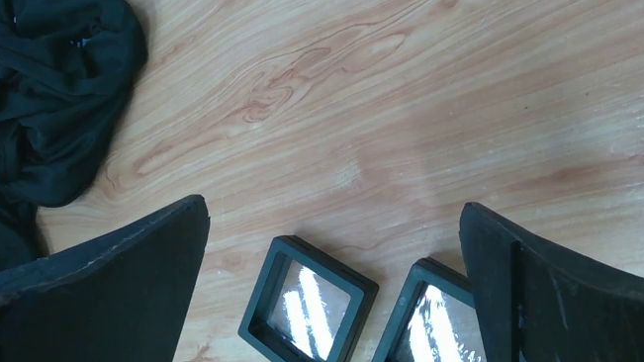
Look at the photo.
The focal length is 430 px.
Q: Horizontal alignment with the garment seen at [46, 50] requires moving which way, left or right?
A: left
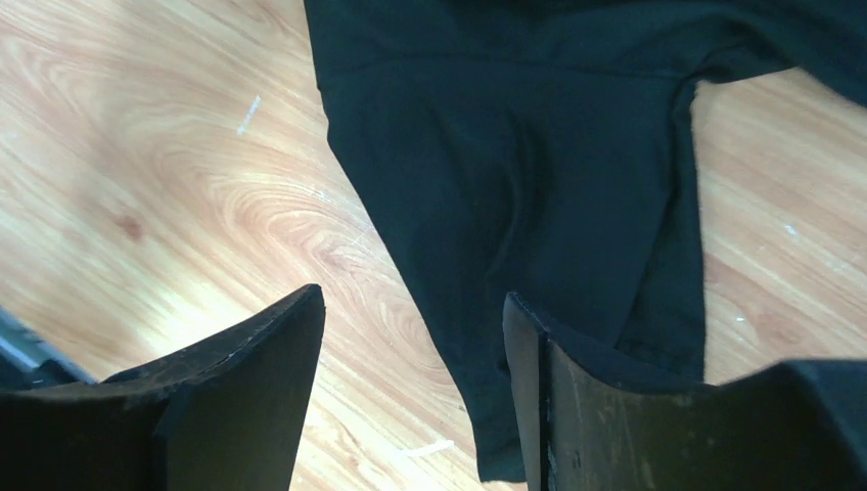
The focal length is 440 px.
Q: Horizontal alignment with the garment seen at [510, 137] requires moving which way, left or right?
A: right
